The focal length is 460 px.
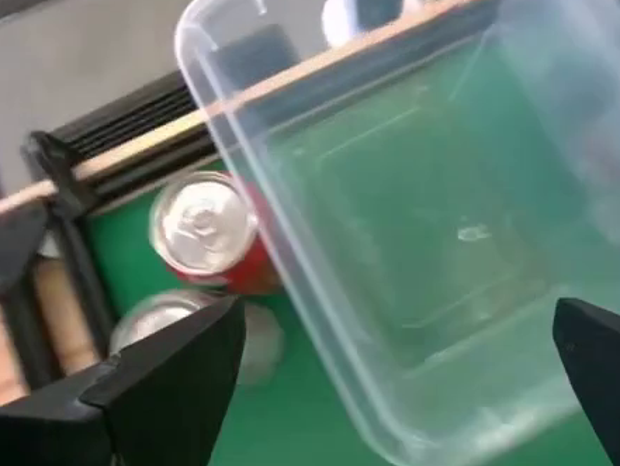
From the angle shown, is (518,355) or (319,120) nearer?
(518,355)

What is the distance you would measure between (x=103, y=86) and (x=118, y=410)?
149.1 cm

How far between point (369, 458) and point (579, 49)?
0.965 ft

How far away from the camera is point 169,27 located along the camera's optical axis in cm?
138.6

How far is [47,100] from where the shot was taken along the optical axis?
138.3cm

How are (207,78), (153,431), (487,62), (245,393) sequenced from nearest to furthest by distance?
(153,431), (207,78), (487,62), (245,393)

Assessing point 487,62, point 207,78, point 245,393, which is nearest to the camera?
point 207,78

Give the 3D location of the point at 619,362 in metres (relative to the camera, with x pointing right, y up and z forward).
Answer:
(0.057, -0.024, 0.078)

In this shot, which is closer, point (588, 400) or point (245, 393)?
point (588, 400)

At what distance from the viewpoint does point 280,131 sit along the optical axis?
0.383 metres

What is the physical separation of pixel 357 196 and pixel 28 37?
1.476 metres

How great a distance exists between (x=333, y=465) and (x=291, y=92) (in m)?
0.283

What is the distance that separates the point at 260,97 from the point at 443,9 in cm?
14.8

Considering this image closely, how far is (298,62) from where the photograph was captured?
344 millimetres

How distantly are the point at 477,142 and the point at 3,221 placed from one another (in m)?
0.378

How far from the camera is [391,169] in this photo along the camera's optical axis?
36.7cm

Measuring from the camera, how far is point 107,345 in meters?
0.354

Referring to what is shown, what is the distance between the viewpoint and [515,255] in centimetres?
34.1

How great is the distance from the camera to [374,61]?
1.193 ft

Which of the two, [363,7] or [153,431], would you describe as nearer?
[153,431]

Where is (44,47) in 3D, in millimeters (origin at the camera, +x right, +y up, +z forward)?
(-772, 543, 1421)

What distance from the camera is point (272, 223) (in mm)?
228

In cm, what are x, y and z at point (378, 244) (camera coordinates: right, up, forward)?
(5.5, -0.9, 35.7)
